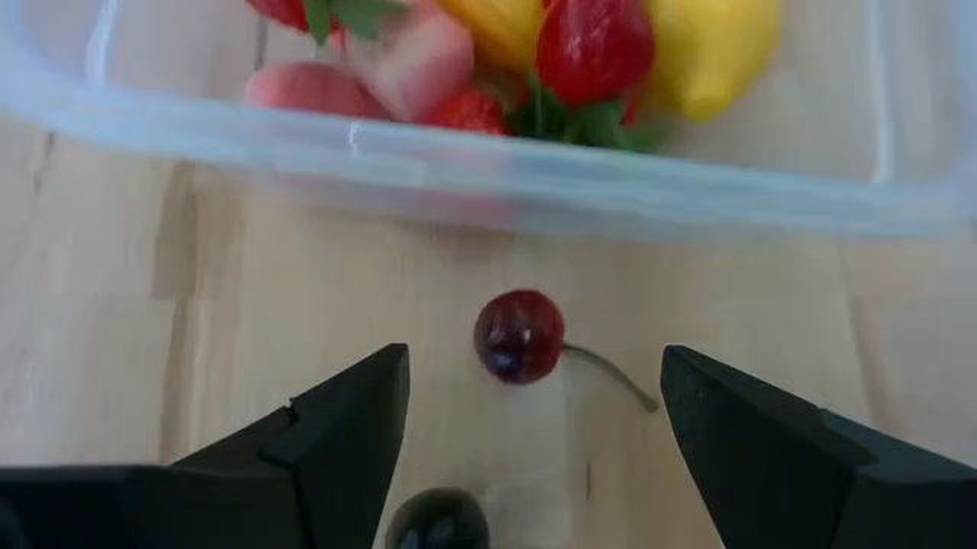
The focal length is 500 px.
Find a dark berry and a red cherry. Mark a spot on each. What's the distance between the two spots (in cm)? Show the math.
Dark berry: at (438, 520), depth ≈ 10.9 cm
Red cherry: at (519, 336), depth ≈ 11.8 cm
Difference across the image ≈ 4.4 cm
Depth difference = 11.8 - 10.9 = 0.9 cm
Distance = √(difference across the image² + depth difference²) = √(4.4² + 0.9²) = 4.5 cm
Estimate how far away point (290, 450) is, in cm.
6.1
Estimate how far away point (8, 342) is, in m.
0.127
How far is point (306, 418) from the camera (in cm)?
7.0
